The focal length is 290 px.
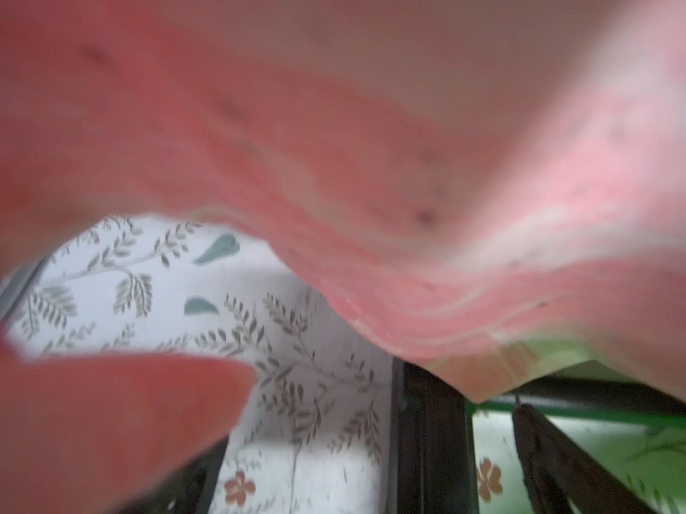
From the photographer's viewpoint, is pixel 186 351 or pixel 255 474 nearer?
pixel 255 474

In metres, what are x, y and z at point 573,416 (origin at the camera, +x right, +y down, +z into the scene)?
(0.113, 0.073, 0.131)

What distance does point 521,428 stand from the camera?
85 millimetres

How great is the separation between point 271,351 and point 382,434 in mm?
77

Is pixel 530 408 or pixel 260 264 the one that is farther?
pixel 260 264

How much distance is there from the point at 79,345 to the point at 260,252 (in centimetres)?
11.1

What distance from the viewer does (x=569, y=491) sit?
0.065 m

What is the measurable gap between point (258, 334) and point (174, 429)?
0.067 metres

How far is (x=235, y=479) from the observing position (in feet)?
0.491

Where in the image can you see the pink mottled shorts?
(403,133)

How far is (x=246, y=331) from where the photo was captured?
182mm

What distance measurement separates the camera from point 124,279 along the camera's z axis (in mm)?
201

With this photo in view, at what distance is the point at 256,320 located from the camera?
7.29 inches

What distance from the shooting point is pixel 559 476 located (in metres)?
0.068

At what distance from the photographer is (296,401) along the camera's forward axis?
0.164 metres

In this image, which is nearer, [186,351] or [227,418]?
[227,418]

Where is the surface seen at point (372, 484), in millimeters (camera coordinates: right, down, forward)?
(16, 107, 145)

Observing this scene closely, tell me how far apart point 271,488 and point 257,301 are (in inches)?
3.68
